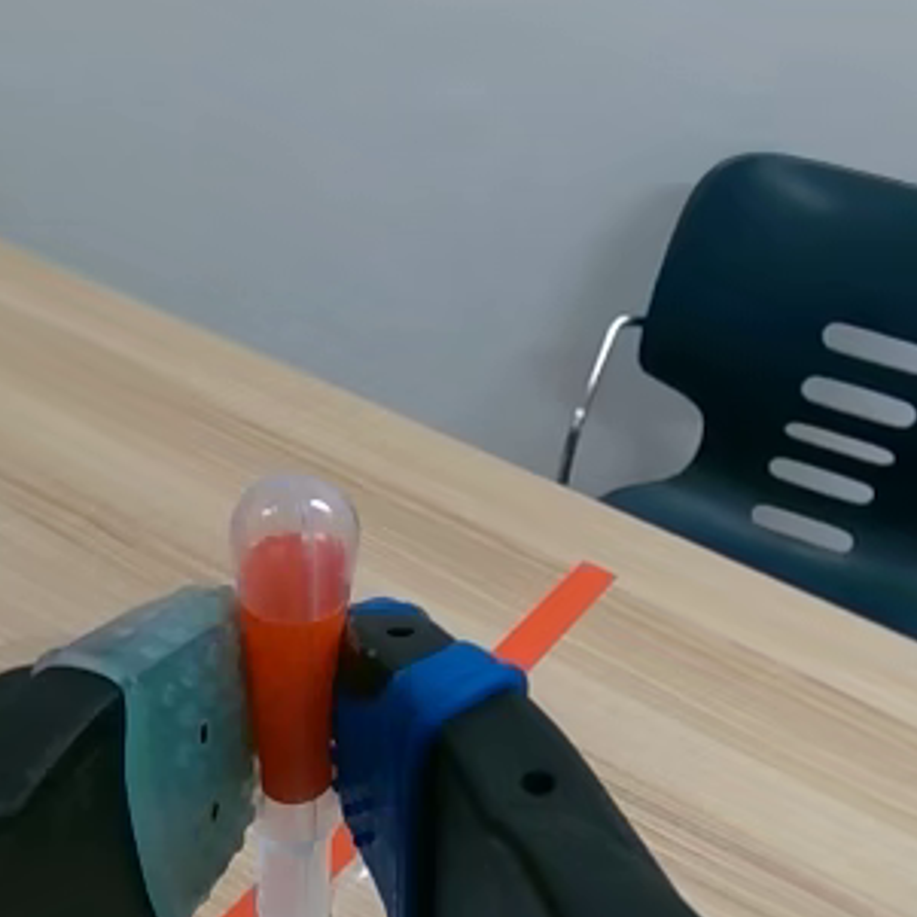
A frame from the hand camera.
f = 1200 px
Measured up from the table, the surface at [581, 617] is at 0 cm.
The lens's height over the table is 33 cm.
